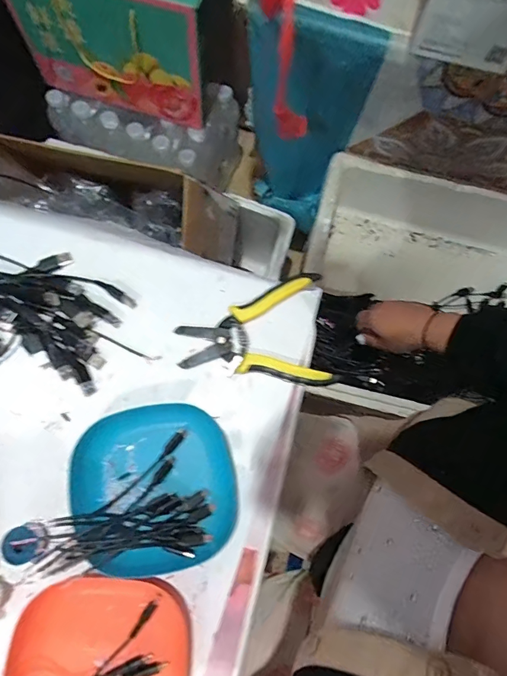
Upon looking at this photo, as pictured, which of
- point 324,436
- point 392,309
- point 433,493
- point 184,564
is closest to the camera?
point 433,493

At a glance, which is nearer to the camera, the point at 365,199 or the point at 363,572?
the point at 363,572

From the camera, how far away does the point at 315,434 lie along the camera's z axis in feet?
1.54

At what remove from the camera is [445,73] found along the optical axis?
52.9 cm

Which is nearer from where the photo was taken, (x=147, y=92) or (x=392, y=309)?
(x=392, y=309)

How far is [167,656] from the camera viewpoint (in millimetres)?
355

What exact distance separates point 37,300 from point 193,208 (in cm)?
27.6

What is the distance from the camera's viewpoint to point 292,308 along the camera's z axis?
17.56 inches

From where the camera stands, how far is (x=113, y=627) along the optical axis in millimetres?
361

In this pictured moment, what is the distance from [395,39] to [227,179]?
1.767ft

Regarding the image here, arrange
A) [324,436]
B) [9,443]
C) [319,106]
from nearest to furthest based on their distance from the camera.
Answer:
[9,443]
[324,436]
[319,106]

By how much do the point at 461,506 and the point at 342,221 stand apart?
2.329 feet

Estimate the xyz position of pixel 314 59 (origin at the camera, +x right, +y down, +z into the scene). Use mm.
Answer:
(84, -386, 583)

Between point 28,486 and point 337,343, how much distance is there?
49.5 cm

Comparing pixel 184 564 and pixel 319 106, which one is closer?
pixel 184 564

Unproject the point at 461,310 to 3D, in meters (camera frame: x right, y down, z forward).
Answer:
(0.408, -0.054, 0.827)

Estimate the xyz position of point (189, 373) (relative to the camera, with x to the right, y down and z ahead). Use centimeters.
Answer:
(-6.5, 3.6, 42.3)

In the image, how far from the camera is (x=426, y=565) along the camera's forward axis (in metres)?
0.26

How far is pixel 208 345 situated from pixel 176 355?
0.03 meters

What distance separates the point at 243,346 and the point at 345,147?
19.54 inches

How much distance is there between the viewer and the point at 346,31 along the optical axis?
0.52 m

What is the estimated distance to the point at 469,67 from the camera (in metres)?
0.52

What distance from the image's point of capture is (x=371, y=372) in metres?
0.69
